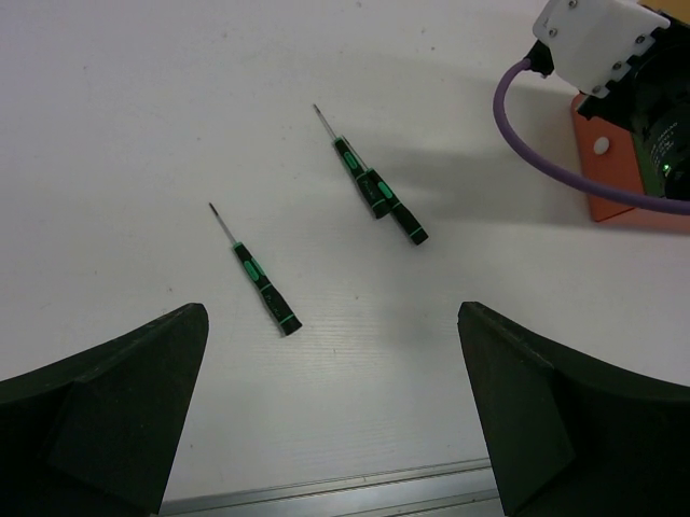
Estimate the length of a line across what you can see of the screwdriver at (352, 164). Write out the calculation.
True span ≈ 14.5 cm
Edge pixels: (315, 104), (384, 215)
Span in pixels = √((384 - 315)² + (215 - 104)²) = 131 px
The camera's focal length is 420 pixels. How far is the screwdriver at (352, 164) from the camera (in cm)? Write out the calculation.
Depth = focal length × true span / span in pixels = 420 × 14.5 / 131 = 46.5 cm
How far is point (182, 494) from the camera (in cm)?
32.8
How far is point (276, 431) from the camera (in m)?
0.36
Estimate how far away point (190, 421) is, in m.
0.34
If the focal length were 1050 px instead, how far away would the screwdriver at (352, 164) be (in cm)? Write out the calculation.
Depth = focal length × true span / span in pixels = 1050 × 14.5 / 131 = 116.2 cm
